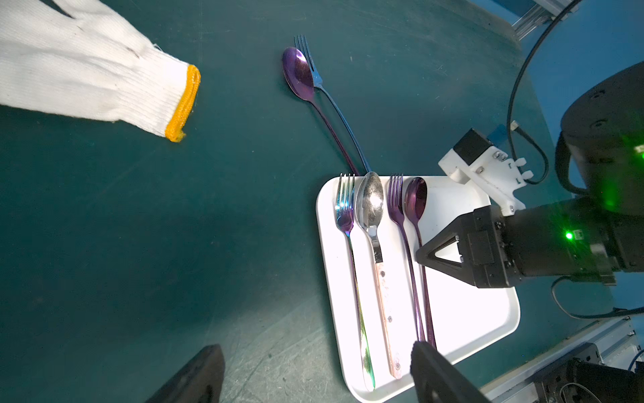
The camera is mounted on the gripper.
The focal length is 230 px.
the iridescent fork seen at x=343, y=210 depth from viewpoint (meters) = 0.249
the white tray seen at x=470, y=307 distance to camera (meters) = 0.303
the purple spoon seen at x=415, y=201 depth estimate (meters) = 0.285
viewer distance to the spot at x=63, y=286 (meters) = 0.158
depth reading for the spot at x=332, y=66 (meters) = 0.300
